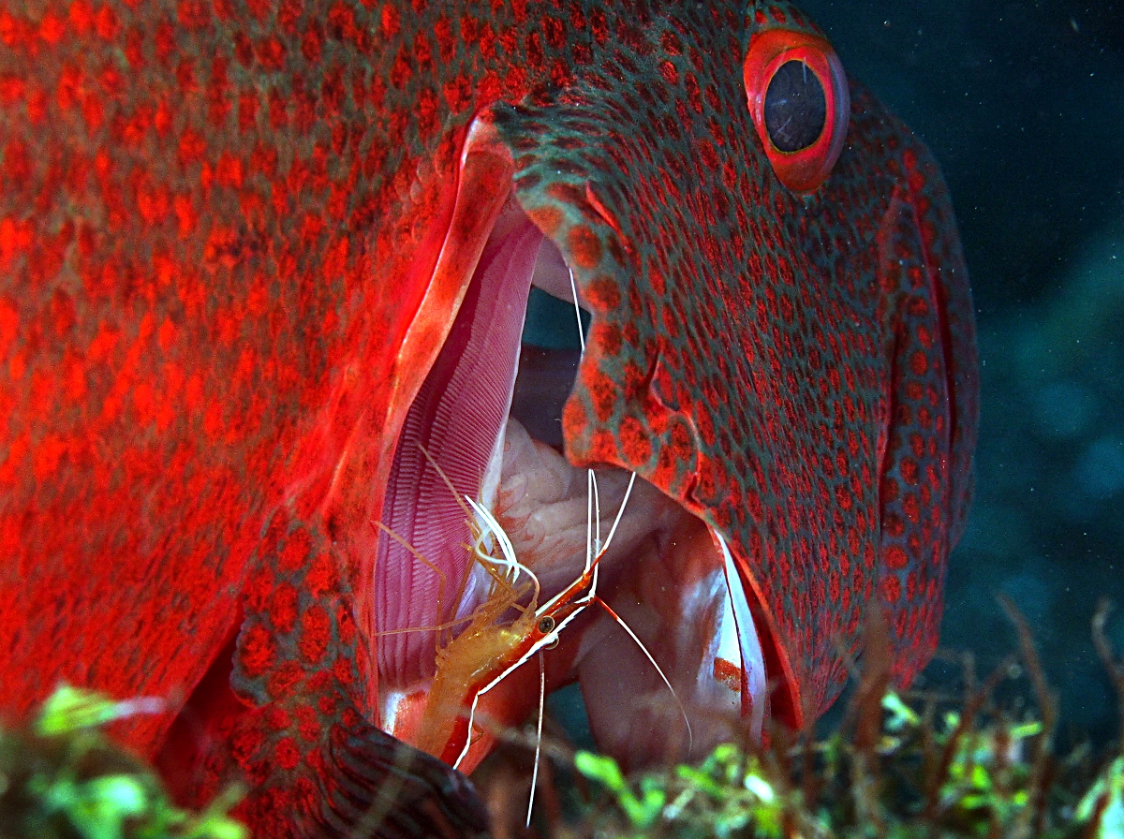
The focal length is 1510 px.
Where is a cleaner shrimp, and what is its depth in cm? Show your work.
Position in the image: (506, 631)
Edge pixels: (448, 761), (573, 281)
Size in pixels = √((573 − 448)² + (761 − 281)²) = 496 px
Physical size ≈ 5.8 cm
Depth = focal length × physical size ÷ size in pixels = 1510 × 5.8 ÷ 496 = 17.7 cm
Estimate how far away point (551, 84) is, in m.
0.156
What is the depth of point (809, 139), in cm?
18.3
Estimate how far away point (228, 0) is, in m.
0.135
